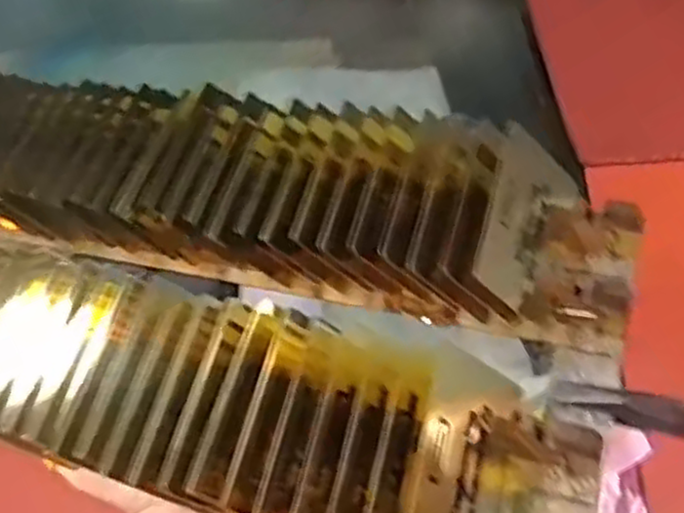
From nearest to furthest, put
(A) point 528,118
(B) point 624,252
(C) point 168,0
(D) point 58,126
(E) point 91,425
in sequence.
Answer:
(E) point 91,425 < (B) point 624,252 < (D) point 58,126 < (A) point 528,118 < (C) point 168,0

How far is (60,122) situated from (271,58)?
0.409 m

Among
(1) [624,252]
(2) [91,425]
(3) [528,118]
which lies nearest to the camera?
(2) [91,425]

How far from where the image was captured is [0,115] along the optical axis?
17.50 inches

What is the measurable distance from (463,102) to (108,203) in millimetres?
484

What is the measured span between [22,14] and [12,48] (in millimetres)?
57

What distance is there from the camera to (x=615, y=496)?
20.96 inches

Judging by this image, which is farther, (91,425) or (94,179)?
(94,179)

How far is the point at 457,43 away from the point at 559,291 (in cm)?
53.5

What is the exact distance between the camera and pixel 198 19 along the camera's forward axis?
81.4 centimetres

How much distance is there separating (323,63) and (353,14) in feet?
0.354

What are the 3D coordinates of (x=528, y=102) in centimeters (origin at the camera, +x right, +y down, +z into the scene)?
(18.2, -15.0, 73.2)

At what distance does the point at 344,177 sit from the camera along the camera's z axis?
347 mm

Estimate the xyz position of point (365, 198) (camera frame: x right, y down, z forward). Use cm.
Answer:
(1.0, -2.6, 33.8)

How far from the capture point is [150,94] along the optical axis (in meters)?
0.424

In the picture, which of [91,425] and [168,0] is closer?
[91,425]

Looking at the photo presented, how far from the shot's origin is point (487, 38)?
79.5 cm

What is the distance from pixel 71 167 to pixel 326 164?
0.469ft

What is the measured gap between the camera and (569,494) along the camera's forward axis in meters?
0.322

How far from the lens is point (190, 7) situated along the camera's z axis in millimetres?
824

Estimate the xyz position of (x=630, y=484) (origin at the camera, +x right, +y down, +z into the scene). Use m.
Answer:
(0.202, 0.159, 0.530)

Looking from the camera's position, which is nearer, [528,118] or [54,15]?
[528,118]

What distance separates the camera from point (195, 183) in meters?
0.372
